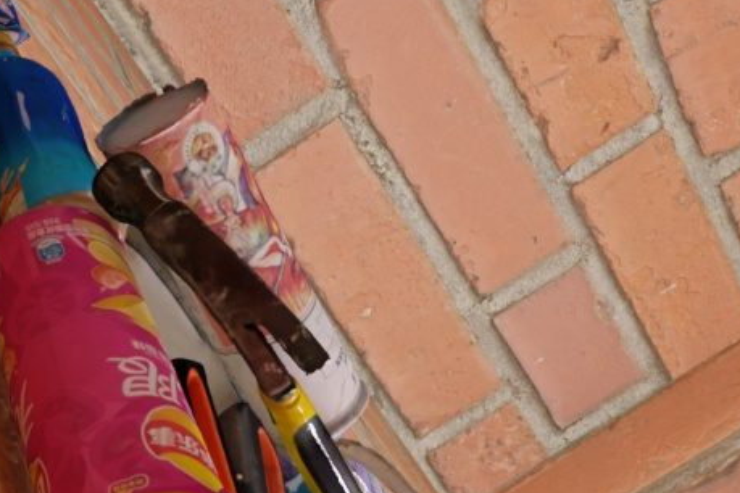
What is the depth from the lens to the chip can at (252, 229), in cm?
83.8
